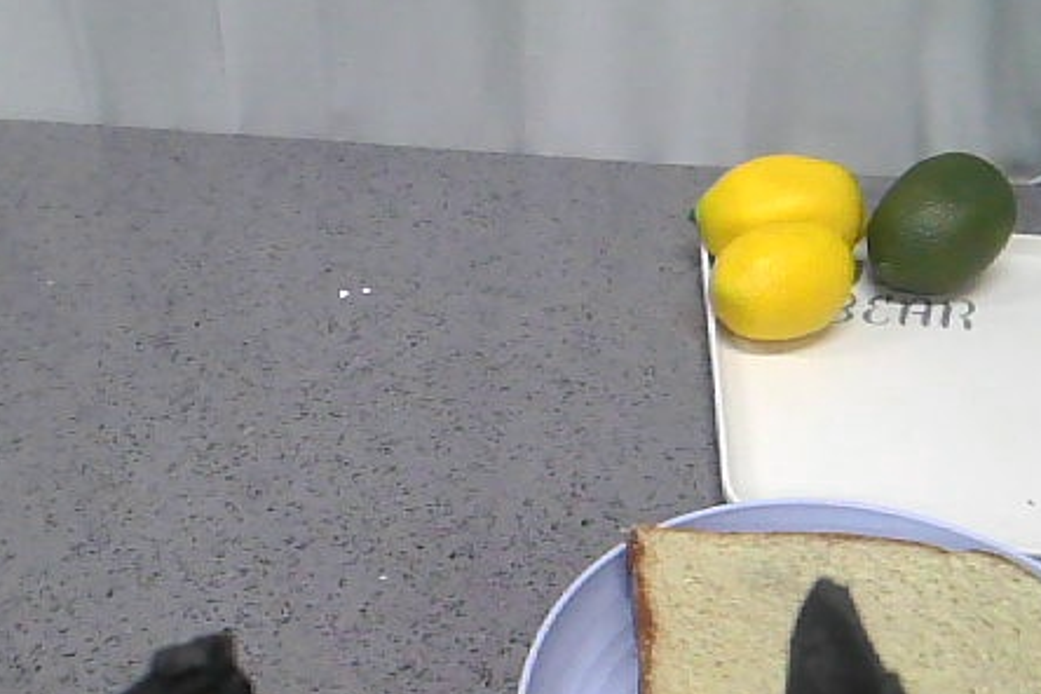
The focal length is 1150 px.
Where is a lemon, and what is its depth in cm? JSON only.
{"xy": [781, 282], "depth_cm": 54.0}
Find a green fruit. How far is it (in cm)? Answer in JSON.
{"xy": [943, 223], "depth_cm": 57.5}
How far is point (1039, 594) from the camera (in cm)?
37.5
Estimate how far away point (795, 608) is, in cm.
35.6
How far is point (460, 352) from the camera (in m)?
0.560
